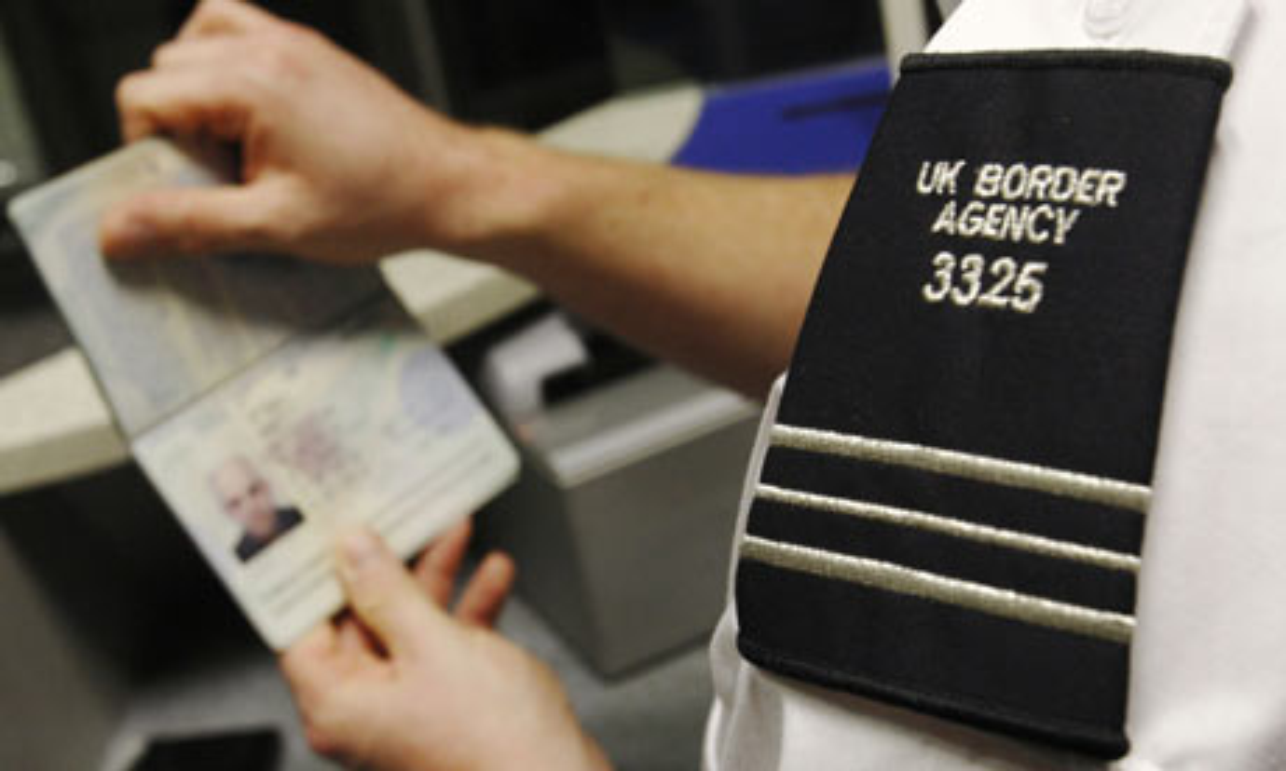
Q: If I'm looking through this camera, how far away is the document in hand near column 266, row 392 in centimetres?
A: 58.8 cm.
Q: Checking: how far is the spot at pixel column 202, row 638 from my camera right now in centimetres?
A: 81.2 cm.
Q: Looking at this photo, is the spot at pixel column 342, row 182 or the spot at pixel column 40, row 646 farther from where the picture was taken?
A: The spot at pixel column 40, row 646.
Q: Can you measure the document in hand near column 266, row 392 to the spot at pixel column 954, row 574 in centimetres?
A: 28.7 cm.
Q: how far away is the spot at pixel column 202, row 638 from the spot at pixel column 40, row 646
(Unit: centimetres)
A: 11.2 cm.
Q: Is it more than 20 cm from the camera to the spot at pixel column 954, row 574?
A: Yes.
